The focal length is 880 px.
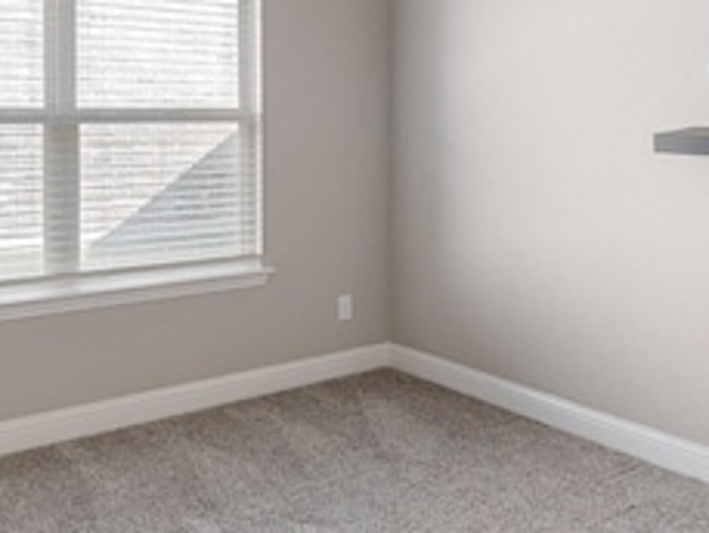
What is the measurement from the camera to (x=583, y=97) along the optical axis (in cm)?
336

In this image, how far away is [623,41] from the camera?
3.17 metres

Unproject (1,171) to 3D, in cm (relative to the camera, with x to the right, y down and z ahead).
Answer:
(-137, -38, 336)

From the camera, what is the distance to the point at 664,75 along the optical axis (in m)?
3.07

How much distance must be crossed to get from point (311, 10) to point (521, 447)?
210 cm

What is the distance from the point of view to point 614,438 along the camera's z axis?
138 inches

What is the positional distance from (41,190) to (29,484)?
109 centimetres

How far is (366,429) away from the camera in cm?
373

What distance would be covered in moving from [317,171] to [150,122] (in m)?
0.86

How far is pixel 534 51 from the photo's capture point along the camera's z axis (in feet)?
11.5

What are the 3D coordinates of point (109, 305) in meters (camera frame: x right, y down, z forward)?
(-1.00, 0.13, 3.64)

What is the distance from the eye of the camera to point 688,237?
3106 mm

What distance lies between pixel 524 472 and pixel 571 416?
1.48ft

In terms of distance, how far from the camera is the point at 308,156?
162 inches

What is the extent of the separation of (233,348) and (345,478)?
3.28ft

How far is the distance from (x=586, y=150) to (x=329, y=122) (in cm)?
130

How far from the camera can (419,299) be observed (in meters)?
4.36

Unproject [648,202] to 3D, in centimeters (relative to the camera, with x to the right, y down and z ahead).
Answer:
(107, -25, 321)
